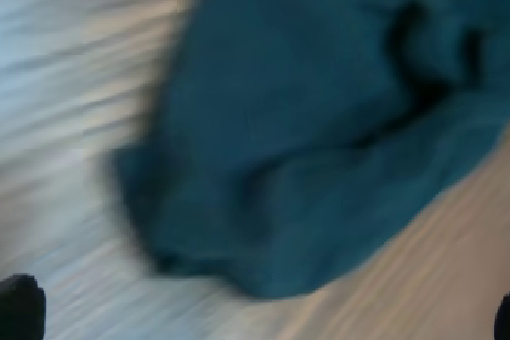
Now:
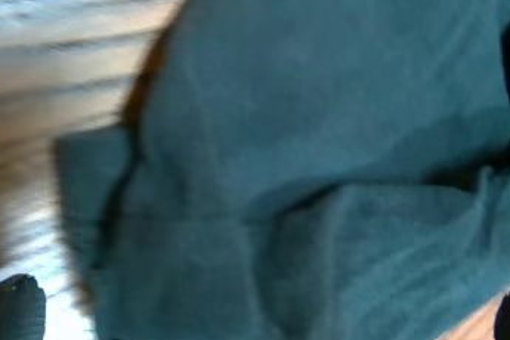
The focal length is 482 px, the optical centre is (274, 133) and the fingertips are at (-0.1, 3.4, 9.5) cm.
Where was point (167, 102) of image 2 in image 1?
[167, 125]
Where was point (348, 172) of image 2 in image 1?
[288, 150]
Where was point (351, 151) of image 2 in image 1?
[290, 136]
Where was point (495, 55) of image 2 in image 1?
[380, 55]
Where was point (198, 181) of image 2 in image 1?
[188, 171]
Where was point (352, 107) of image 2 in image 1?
[283, 107]
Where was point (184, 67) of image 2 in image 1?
[171, 103]
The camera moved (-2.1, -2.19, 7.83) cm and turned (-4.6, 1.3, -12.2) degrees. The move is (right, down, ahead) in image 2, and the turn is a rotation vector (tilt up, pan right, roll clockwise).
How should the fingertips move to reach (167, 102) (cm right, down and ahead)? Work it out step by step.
In image 1: (167, 125)
Lens distortion: small
Corrected for the turn = (167, 125) rotated by (4.6, -1.3, 12.2) degrees = (163, 62)
Shift in y = 62 - 102 = -40 px
Pixels from centre = 62 - 133 = -71 px
Depth = (focal length · move down - pixels from centre · move ahead) / shift = (482 · (-2.19) - (-71) · 7.83) / (-40) = (-1055.58 - (-555.93)) / (-40) = -499.65 / (-40) = 12.5 cm
Right of the camera = (x - centre x) · depth / focal length = (167 - 274) · 12.5 / 482 = -2.8 cm
Down from the camera = (y - centre y) · depth / focal length = (102 - 133) · 12.5 / 482 = -0.8 cm
Offset = (right, down, depth) - fingertips = (-2.8, -0.8, 12.5) - (-0.1, 3.4, 9.5) = (-2.7, -4.2, 3.0) cm
Between the fingers? no
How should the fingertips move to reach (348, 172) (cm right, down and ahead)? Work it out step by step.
In image 1: (288, 150)
Lens distortion: small
Corrected for the turn = (288, 150) rotated by (4.6, -1.3, 12.2) degrees = (277, 113)
Shift in x = 277 - 348 = -71 px
Pixels from centre = 277 - 274 = 3 px
Depth = (focal length · move right - pixels from centre · move ahead) / shift = (482 · (-2.1) - 3 · 7.83) / (-71) = (-1012.2 - 23.49) / (-71) = -1035.69 / (-71) = 14.6 cm
Right of the camera = (x - centre x) · depth / focal length = (348 - 274) · 14.6 / 482 = 2.2 cm
Down from the camera = (y - centre y) · depth / focal length = (172 - 133) · 14.6 / 482 = 1.2 cm
Offset = (right, down, depth) - fingertips = (2.2, 1.2, 14.6) - (-0.1, 3.4, 9.5) = (2.3, -2.2, 5.1) cm
Between the fingers? no
